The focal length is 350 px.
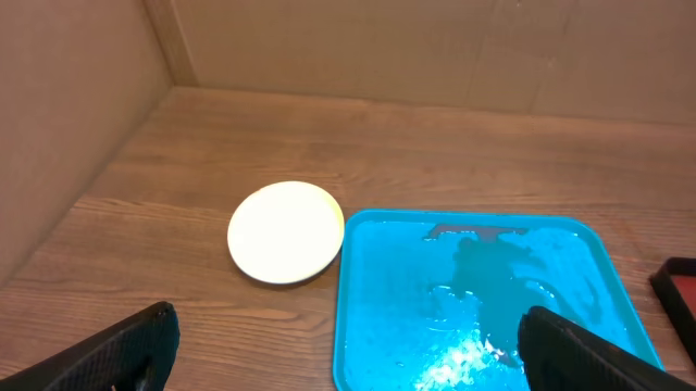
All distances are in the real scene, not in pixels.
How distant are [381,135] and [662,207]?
0.534 meters

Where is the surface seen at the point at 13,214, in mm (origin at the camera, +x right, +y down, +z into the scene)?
(-532, 28, 553)

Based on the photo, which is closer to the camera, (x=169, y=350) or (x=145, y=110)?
(x=169, y=350)

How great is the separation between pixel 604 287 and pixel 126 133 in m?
0.956

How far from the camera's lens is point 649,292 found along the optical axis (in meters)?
0.520

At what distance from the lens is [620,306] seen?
0.497 metres

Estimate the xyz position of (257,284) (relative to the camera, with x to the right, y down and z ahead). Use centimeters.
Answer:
(-14.0, 13.2, 53.4)

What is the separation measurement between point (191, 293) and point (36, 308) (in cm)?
22.2

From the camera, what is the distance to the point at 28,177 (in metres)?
0.571

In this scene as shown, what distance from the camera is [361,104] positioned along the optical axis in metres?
0.840

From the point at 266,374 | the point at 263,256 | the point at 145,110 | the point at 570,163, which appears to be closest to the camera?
the point at 266,374

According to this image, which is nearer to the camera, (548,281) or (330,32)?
(548,281)

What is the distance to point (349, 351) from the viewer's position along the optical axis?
466 millimetres

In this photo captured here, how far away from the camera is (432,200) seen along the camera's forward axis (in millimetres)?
643

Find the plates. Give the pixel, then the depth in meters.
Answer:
[285,231], 0.593 meters

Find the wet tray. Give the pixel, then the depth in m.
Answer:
(381, 272), 0.544 m

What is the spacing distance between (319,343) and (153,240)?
0.332 metres

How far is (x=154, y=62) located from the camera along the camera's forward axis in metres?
0.860

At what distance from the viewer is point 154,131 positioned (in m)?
0.778
